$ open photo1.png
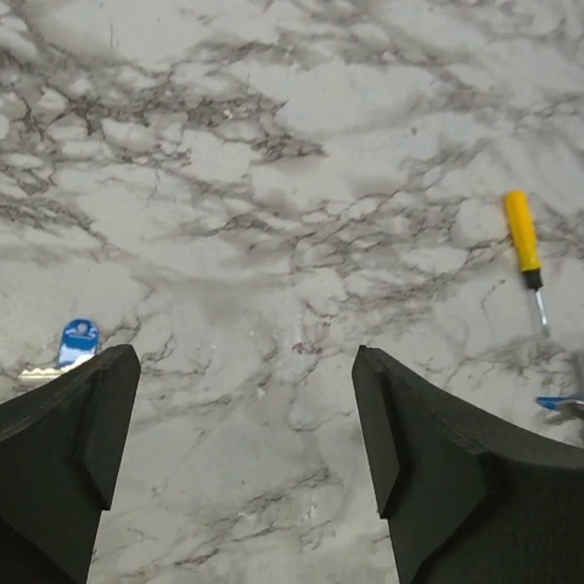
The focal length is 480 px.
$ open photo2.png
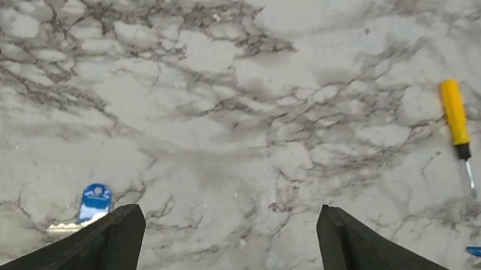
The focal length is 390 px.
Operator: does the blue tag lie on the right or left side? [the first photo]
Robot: left
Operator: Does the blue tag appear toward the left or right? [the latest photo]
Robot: left
